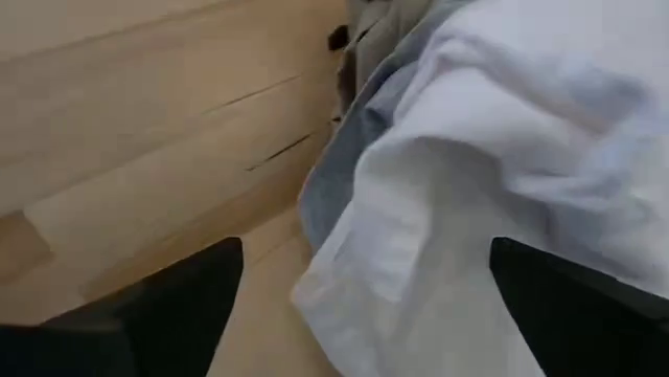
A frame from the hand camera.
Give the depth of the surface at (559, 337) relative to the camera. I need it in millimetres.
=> 78 millimetres.
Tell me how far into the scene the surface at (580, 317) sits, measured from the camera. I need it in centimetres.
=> 7.2 centimetres.
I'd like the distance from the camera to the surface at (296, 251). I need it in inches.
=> 6.4 inches.
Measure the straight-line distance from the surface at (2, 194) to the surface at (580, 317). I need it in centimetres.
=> 17.5 centimetres.
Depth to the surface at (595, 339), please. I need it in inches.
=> 2.7 inches.
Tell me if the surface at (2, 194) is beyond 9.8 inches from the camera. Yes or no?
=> No.
